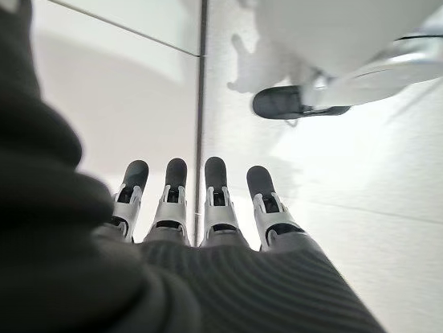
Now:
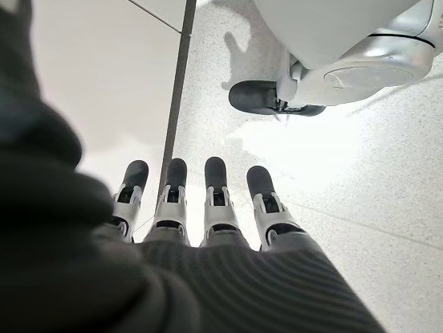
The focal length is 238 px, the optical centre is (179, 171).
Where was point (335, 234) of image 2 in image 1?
[383, 232]
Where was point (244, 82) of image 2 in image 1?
[266, 90]
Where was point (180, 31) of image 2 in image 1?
[196, 55]
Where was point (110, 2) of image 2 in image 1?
[135, 43]
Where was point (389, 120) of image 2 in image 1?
[422, 107]
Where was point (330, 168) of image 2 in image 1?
[367, 164]
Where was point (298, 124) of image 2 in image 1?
[324, 125]
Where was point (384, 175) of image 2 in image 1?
[427, 164]
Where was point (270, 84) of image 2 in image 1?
[293, 89]
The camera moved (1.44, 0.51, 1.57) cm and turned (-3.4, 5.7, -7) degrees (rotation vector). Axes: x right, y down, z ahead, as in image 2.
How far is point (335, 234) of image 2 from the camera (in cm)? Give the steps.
Same point in image 1: (383, 232)
Lens distortion: small
With the camera's turn undone = (383, 232) rotated by (3.4, -5.7, 7) degrees = (335, 234)
Parallax in x = 335 - 335 = 0 px, too small to triangulate
Depth ≈ 46.8 cm
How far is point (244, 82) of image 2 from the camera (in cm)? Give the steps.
Same point in image 1: (266, 90)
Lens distortion: small
With the camera's turn undone = (266, 90) rotated by (3.4, -5.7, 7) degrees = (251, 87)
Parallax in x = 251 - 244 = 7 px, too small to triangulate
Depth ≈ 45.9 cm
